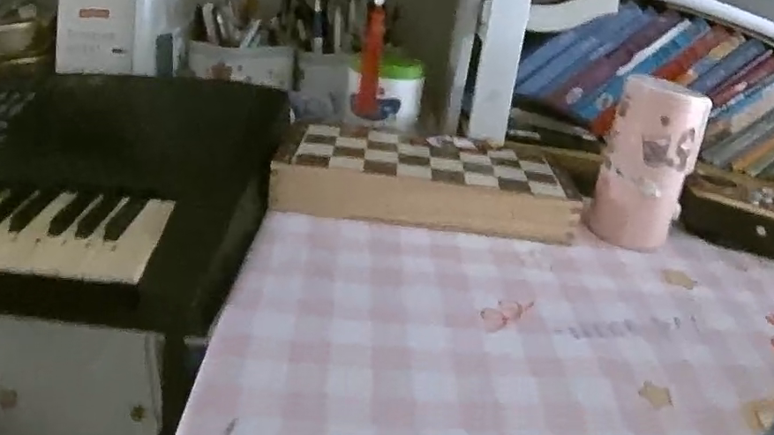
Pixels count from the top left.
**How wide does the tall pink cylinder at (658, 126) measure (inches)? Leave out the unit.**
3.2

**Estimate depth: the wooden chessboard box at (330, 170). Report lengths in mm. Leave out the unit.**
561

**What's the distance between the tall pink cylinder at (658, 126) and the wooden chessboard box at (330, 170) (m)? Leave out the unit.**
0.302

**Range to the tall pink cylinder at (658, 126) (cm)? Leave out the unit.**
58.4

